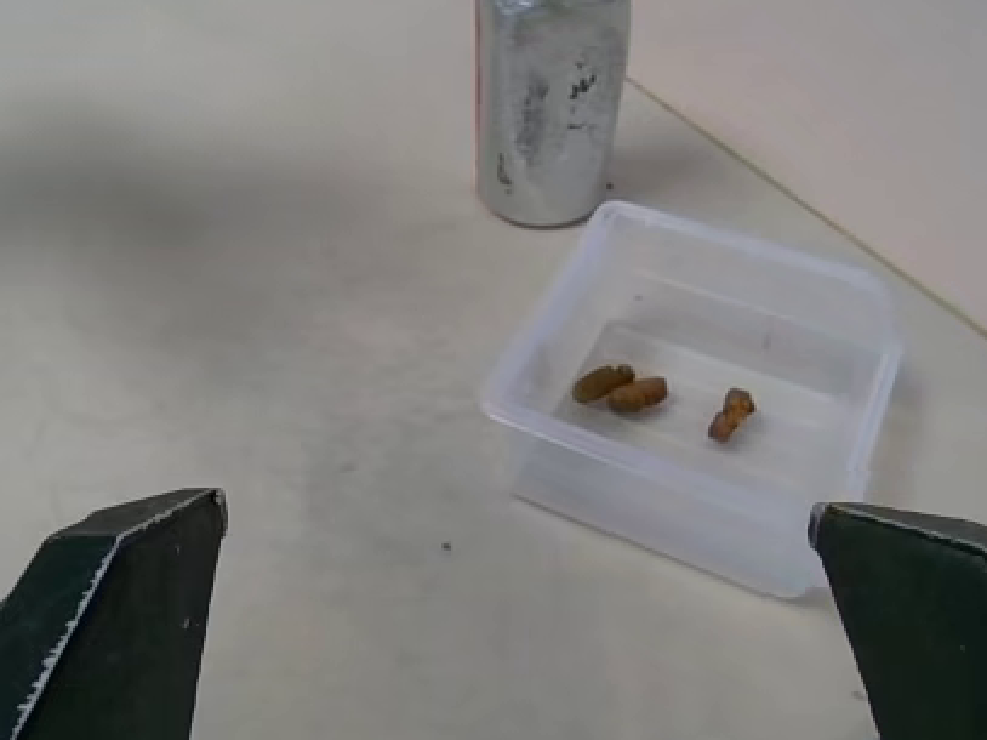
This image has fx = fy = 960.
1. I'd like to know the width of the box seen at [704, 386]. In inches, please.
Approximately 4.5 in
2. The jar seen at [549, 59] — depth? In inches, please.
Approximately 12.9 in
